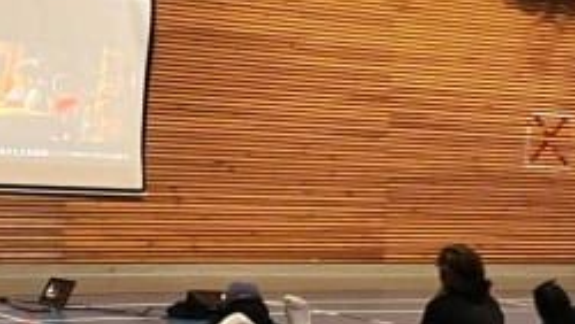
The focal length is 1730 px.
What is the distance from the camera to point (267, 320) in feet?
32.1

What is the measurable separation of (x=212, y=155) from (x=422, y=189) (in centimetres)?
306

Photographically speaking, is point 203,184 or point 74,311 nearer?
point 74,311

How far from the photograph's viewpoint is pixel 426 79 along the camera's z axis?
70.4ft

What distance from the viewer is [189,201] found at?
1977 centimetres

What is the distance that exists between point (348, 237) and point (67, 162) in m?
3.90

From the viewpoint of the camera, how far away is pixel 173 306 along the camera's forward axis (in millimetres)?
16821

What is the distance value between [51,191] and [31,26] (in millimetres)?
1793

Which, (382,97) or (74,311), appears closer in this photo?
(74,311)

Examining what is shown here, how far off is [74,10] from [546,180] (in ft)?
23.4

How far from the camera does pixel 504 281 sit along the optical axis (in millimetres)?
22122

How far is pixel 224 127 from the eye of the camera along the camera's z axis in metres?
19.9

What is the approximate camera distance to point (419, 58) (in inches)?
843

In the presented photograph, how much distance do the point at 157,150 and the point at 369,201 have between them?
3.01m

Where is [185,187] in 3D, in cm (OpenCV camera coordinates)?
(-116, 29, 1973)

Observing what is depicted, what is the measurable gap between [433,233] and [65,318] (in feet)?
22.2

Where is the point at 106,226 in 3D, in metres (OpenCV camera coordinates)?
(-1.98, 0.71, 19.15)

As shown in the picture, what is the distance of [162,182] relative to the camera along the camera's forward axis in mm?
19575

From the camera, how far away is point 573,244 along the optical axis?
2291cm

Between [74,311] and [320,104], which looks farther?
[320,104]

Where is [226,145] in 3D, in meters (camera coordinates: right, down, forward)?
(-0.70, -0.19, 19.96)
